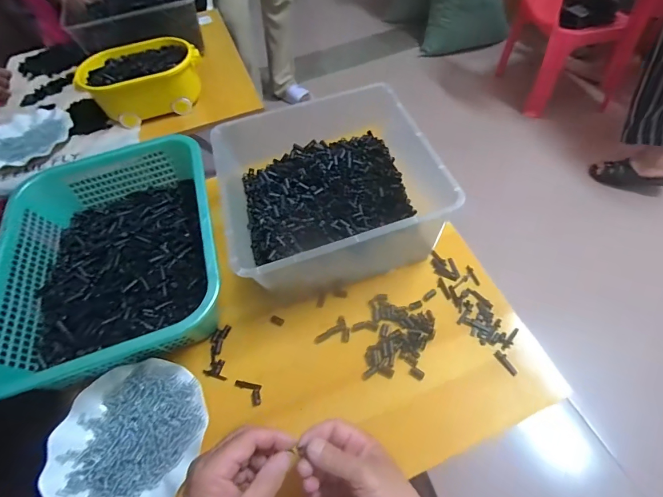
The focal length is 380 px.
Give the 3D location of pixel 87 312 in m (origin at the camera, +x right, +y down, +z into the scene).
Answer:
(-0.325, 0.086, 0.548)

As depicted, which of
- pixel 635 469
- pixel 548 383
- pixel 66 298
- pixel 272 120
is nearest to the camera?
pixel 548 383

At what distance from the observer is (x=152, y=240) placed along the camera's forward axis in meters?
0.607

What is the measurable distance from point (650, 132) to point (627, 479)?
113.3 cm

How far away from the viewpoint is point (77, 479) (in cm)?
47.0

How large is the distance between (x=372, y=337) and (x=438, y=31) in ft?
5.843

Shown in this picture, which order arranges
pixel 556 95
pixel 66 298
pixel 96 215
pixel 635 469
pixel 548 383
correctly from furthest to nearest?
1. pixel 556 95
2. pixel 635 469
3. pixel 96 215
4. pixel 66 298
5. pixel 548 383

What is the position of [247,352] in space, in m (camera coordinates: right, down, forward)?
(-0.112, 0.142, 0.540)

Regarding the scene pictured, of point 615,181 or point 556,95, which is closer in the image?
point 615,181

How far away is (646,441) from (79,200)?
172.8 cm

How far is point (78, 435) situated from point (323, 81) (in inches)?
61.38

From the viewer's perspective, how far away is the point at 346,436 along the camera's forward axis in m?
0.395

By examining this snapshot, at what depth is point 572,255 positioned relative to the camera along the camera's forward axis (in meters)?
1.368

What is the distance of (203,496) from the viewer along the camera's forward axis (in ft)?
1.074

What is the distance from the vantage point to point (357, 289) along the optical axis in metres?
0.567

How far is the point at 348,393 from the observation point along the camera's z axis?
19.24 inches

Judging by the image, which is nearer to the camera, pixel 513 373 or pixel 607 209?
pixel 513 373

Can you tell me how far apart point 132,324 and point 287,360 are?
20.6 cm

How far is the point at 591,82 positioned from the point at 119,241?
1.899 meters

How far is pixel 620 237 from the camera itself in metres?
1.275

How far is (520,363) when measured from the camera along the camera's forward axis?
47.7cm

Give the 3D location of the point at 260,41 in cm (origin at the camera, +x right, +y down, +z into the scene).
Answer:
(-27.8, -83.4, 153.3)
